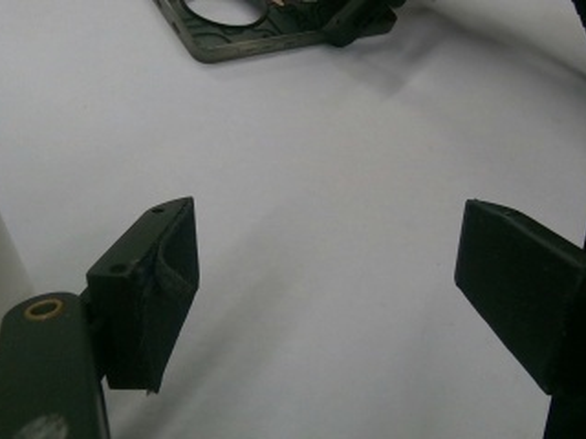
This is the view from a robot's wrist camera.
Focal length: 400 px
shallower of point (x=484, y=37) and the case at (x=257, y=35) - the case at (x=257, y=35)
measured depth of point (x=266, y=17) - 24.5 centimeters
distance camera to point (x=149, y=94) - 19.9 centimeters
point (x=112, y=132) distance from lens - 18.0 centimeters
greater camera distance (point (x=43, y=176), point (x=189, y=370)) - point (x=43, y=176)
